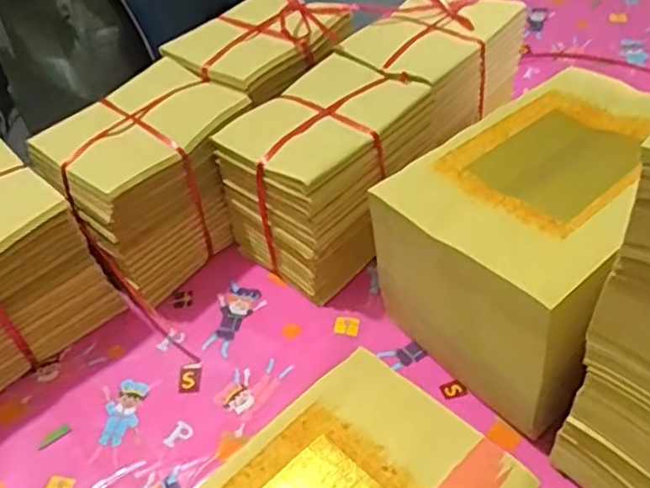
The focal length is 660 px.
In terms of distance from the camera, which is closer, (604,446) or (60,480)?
(604,446)

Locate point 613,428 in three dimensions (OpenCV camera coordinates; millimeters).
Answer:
(174, 112, 400)

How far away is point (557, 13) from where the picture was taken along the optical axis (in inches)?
34.14

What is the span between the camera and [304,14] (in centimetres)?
65.6

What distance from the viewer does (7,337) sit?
1.743 ft

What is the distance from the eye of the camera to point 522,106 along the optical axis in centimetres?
52.1

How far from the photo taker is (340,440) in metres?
0.45

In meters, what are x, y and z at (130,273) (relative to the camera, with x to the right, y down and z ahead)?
(-0.168, 0.025, 0.573)

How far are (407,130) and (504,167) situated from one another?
0.12 m

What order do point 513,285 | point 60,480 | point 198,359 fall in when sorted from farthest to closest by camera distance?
point 198,359
point 60,480
point 513,285

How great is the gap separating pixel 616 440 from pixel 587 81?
0.28 meters

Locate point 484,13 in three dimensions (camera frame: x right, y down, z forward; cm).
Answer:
(15.4, -22.2, 63.8)

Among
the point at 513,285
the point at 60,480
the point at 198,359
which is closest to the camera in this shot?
the point at 513,285

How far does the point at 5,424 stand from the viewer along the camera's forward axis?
1.749 ft

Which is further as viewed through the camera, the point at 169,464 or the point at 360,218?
the point at 360,218

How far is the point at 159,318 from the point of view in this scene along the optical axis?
592 millimetres

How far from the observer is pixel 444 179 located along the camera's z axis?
0.47 metres

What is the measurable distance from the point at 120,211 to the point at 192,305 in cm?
11.5

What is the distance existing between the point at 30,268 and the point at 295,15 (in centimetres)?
34.0

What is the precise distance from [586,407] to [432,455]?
4.08 inches

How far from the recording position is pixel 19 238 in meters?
0.50

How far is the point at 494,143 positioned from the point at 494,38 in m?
0.19

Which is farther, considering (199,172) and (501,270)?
(199,172)
